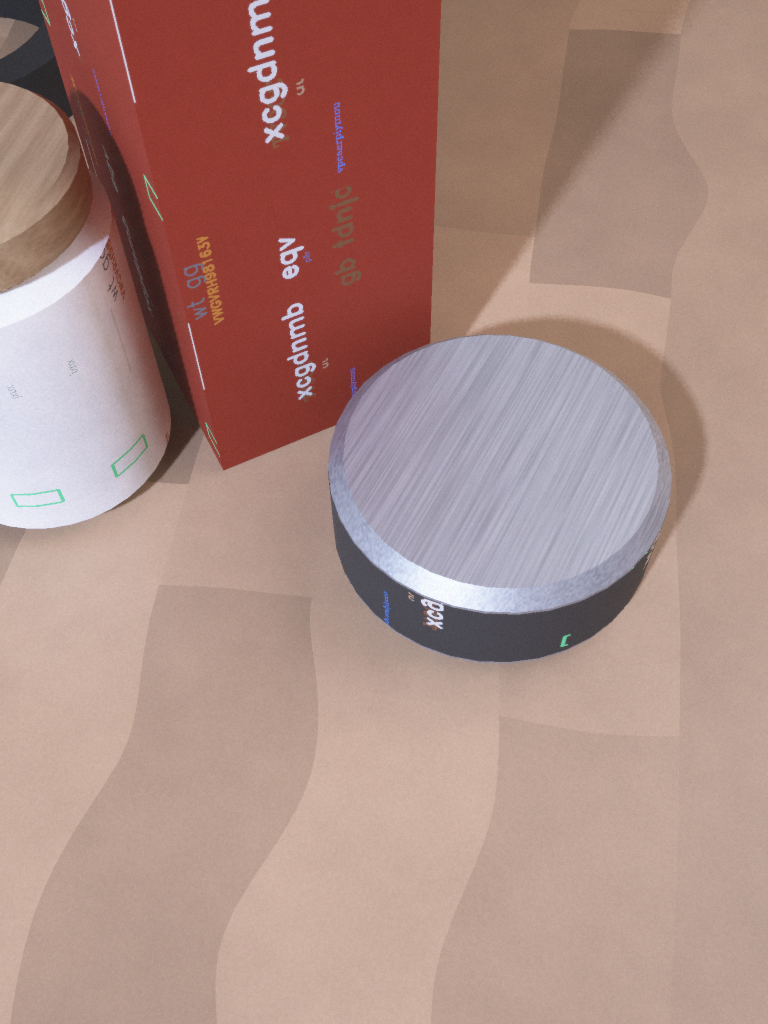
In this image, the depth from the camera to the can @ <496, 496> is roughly 25.3 centimeters.
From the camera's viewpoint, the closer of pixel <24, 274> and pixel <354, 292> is pixel <24, 274>.
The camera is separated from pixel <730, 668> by 26.6 centimeters.
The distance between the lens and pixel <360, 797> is 24.9 centimeters.
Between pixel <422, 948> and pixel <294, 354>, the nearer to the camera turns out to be pixel <422, 948>.
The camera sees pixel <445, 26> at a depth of 41.9 centimeters.
